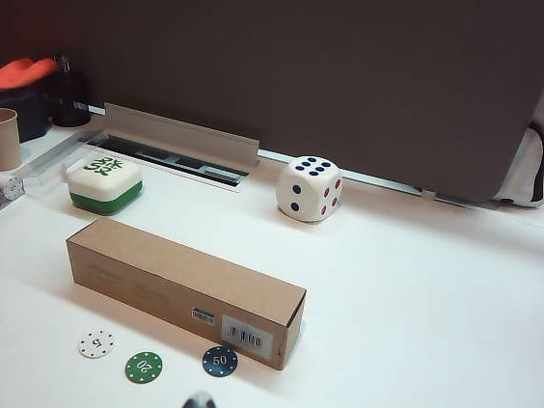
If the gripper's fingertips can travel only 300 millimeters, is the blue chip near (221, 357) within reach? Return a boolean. False
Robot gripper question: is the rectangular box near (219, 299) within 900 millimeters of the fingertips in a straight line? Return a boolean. True
